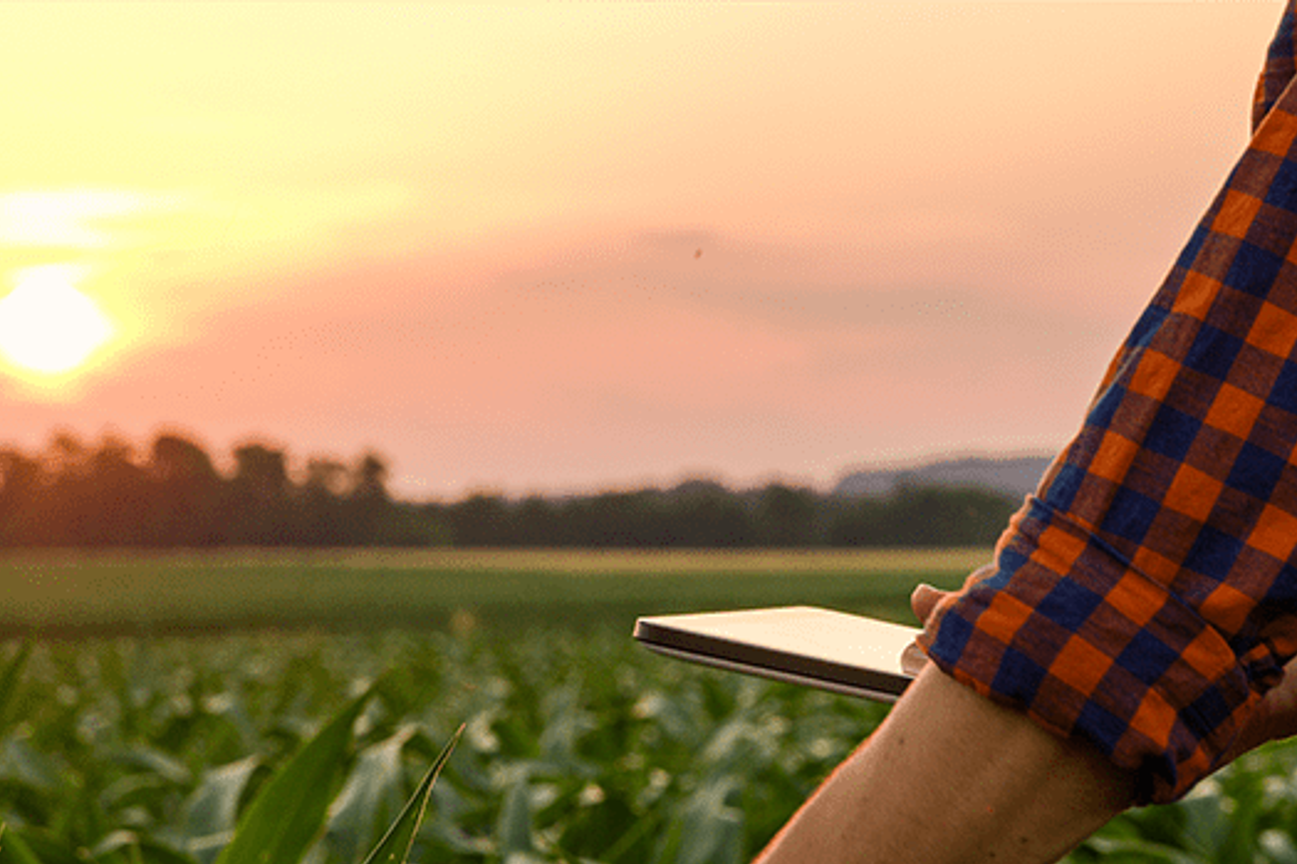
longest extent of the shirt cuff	131 mm.
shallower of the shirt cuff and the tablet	The shirt cuff.
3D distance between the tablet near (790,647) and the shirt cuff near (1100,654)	291 mm.
